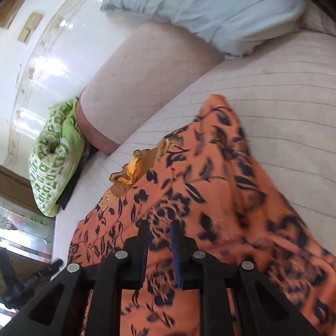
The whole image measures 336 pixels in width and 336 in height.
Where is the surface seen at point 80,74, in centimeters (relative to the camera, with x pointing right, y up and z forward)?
(-40.7, 46.7, 58.5)

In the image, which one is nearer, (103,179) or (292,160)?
(292,160)

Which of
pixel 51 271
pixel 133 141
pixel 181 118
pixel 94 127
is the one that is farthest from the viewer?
pixel 94 127

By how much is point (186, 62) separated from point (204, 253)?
1.409 feet

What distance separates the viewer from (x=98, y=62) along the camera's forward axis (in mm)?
563

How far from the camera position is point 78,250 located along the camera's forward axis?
0.262m

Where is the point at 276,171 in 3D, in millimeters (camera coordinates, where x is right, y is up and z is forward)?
(119, 0, 145)

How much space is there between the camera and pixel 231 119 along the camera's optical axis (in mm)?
172

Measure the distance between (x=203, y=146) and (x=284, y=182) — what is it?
0.103 meters

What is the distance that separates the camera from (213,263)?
2.64 inches

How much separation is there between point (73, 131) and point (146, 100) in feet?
0.942

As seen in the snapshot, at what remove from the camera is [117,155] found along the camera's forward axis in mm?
475

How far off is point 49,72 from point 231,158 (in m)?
0.888

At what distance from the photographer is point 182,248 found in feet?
0.272

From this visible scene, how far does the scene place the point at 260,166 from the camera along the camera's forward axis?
0.489ft

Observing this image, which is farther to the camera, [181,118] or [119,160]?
[119,160]

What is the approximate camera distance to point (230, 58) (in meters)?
0.298
